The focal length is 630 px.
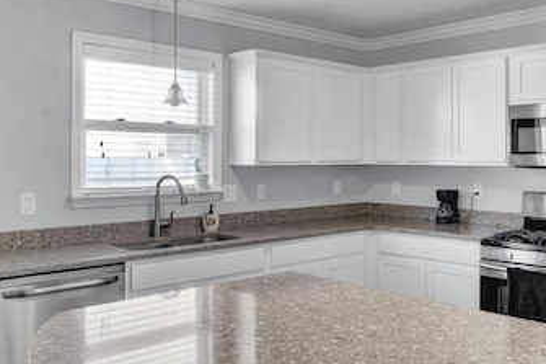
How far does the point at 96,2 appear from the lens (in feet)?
12.7

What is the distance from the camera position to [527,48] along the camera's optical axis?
3820 mm

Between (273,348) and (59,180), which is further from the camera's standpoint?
(59,180)

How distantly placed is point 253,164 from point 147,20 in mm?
1127

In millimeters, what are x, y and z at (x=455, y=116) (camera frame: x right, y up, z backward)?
(1287, 461, -4300)

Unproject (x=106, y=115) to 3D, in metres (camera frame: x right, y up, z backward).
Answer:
(-1.00, 0.41, -3.98)

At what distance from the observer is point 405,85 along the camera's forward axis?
4.65 m

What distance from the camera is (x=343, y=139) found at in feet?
15.7

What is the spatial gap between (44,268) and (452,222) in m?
2.81

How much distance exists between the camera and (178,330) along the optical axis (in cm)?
176

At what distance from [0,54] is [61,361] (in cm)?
247

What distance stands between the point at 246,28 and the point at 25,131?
172cm

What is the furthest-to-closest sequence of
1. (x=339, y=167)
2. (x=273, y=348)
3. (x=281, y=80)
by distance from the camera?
(x=339, y=167), (x=281, y=80), (x=273, y=348)

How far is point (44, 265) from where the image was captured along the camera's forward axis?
3091 millimetres

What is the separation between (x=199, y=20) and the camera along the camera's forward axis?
14.2ft

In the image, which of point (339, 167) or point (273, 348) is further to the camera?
point (339, 167)

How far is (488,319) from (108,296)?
2.09 metres

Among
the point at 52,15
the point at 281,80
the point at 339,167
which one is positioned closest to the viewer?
the point at 52,15

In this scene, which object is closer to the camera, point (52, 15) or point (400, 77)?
point (52, 15)

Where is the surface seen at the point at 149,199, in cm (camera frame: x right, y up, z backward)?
(-78, -12, -412)

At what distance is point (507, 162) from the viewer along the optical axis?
3.97m

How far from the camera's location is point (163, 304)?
82.1 inches

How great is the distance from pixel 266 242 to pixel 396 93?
1.64 metres
